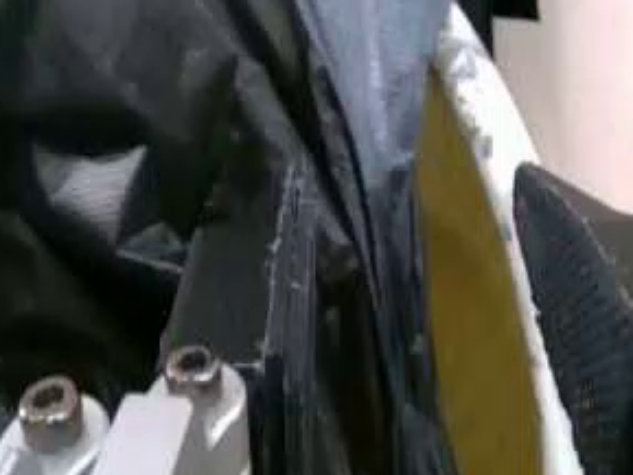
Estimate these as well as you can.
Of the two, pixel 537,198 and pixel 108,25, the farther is pixel 108,25.
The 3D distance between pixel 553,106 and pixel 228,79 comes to 0.322 meters.
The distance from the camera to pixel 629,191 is 0.435 meters.
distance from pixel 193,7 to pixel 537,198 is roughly 0.082 meters
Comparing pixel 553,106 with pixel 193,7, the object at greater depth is pixel 553,106.
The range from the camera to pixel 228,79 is 0.158 meters.
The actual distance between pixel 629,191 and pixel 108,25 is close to 0.361 meters.
